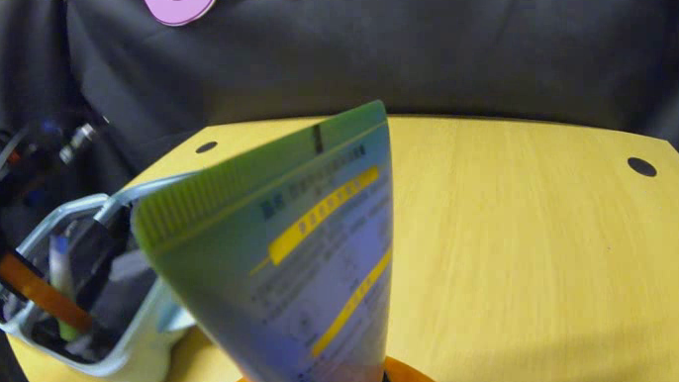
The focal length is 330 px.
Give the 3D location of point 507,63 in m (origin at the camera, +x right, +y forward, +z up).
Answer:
(0.302, 0.476, 0.271)

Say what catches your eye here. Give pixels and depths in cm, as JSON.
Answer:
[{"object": "wooden table", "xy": [537, 274], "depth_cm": 25.3}, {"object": "suitcase", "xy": [132, 343], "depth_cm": 20.1}]

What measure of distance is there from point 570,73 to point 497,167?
11.65 inches

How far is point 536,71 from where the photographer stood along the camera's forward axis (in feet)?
1.514

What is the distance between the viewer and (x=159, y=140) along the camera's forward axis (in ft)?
2.840

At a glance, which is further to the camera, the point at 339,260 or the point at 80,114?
the point at 80,114

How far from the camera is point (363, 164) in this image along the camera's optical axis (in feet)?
0.243

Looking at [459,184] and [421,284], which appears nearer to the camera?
[421,284]

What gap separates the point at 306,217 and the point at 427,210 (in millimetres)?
328

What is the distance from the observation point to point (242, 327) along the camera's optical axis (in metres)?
0.051

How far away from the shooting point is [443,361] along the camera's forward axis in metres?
0.205

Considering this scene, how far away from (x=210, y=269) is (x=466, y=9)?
1.965ft

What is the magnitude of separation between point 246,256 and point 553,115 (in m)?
0.653

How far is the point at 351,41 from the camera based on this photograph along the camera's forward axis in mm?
546

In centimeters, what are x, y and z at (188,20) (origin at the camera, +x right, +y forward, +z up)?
(-33.9, 57.5, 46.3)

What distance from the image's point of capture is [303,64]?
23.89 inches

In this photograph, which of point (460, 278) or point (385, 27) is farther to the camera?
point (385, 27)

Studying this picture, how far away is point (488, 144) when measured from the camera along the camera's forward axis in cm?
47.5
